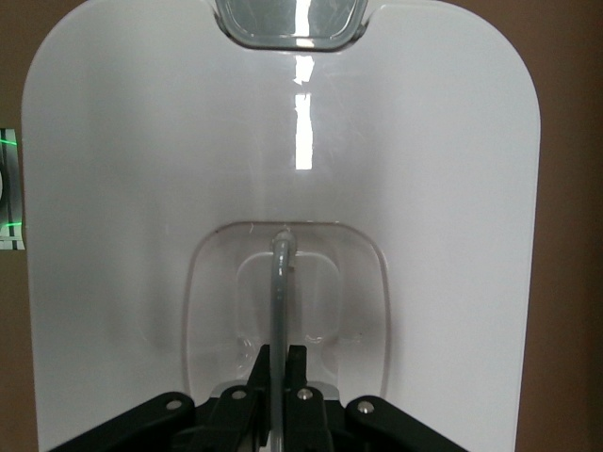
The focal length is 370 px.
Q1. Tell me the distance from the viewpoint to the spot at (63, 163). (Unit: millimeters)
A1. 161

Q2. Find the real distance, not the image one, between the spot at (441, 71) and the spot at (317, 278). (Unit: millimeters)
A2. 107

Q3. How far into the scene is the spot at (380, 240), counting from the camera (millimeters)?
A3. 167

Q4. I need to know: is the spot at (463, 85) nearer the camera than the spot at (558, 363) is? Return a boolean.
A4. True

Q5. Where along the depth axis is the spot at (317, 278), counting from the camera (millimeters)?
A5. 173

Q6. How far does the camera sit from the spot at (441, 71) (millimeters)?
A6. 155

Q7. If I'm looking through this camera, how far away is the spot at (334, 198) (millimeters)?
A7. 165

